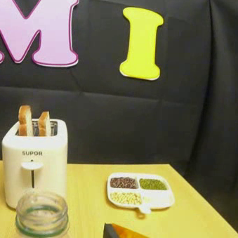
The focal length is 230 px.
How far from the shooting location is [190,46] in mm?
852

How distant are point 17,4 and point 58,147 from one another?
0.579 meters

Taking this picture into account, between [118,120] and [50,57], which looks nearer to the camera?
[50,57]

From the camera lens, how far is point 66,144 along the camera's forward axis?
412 mm

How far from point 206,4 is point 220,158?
749mm

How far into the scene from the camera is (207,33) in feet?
2.874

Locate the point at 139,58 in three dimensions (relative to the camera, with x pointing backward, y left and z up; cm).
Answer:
(-78.4, -8.1, 23.9)

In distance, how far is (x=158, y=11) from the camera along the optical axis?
0.785 m

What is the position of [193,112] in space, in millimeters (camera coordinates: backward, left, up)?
(-899, -304, 36)

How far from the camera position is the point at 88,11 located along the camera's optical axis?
700mm

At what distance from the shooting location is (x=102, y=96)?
75.8 centimetres

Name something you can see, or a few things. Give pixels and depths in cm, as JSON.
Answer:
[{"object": "white toaster", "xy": [35, 169], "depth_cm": 36.2}, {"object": "wooden table", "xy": [212, 223], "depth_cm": 41.1}]

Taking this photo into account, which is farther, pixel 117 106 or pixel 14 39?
pixel 117 106

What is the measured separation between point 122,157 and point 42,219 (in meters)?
0.713

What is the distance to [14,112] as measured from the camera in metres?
0.672

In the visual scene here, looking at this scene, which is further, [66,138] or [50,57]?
[50,57]

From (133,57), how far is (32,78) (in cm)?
35.1

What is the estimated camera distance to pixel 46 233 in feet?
0.403
